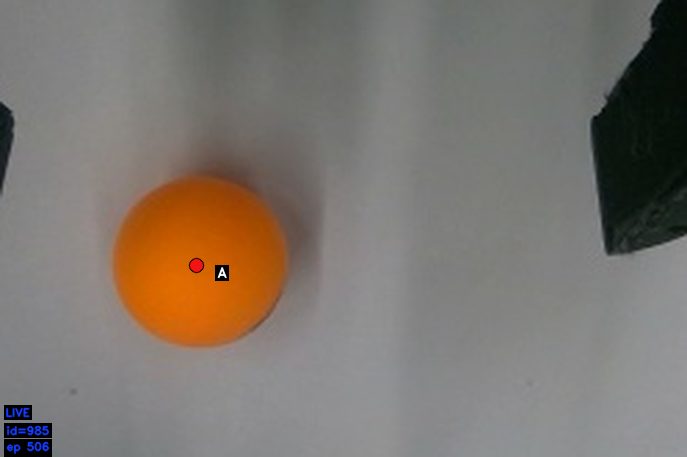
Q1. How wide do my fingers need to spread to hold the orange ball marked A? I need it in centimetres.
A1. 3.8

